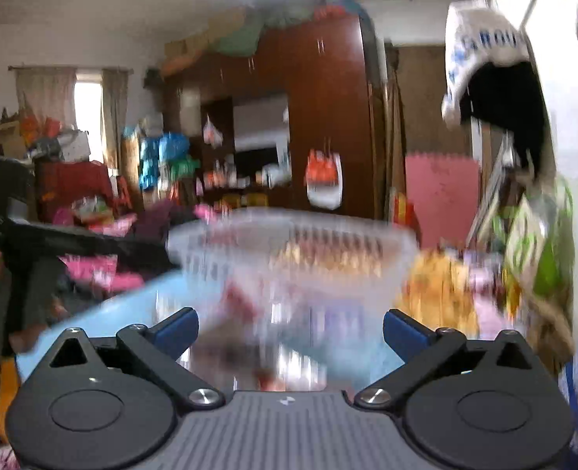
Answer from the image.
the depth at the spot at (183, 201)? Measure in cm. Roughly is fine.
Around 307 cm.
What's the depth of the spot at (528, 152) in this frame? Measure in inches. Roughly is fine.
About 34 in from the camera.
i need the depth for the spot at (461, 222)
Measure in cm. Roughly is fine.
I'd estimate 233 cm.
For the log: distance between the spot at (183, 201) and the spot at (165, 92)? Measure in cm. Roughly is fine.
I get 159 cm.
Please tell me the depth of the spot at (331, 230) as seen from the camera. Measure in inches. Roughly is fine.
Looks like 16 in.
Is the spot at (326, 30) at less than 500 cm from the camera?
yep
